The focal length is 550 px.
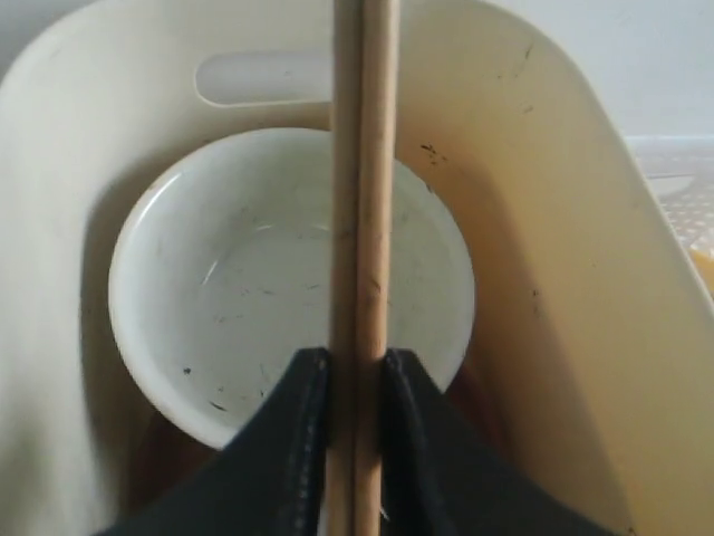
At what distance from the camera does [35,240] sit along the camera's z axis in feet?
0.49

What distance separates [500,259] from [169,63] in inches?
5.79

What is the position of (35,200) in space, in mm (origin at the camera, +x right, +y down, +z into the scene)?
(-86, -11, 150)

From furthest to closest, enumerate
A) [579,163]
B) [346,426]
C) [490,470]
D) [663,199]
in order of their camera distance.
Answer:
[663,199], [579,163], [346,426], [490,470]

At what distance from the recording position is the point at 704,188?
0.952 ft

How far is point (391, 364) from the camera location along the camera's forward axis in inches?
4.19

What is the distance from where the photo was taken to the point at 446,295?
0.682 feet

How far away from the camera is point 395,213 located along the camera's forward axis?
0.734 ft

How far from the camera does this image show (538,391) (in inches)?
8.54

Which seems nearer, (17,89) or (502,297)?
(17,89)

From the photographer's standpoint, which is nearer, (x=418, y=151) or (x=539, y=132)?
(x=539, y=132)

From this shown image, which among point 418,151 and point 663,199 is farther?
point 663,199

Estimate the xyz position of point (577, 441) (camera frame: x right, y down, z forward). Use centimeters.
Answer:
(7.9, 7.0, 19.7)

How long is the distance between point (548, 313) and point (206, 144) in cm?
15.0

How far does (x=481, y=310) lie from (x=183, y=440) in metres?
0.14

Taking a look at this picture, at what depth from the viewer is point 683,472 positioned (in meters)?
0.15

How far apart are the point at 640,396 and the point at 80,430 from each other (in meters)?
0.17

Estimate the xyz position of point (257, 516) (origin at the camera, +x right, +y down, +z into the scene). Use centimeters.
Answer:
(-1.1, 3.0, 6.1)

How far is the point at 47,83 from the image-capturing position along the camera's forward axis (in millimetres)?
154

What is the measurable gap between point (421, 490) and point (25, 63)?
14.7cm

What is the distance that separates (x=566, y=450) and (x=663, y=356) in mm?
63

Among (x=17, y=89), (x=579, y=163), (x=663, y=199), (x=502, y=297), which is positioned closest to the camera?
(x=17, y=89)

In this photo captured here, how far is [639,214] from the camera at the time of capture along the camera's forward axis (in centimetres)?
16.5
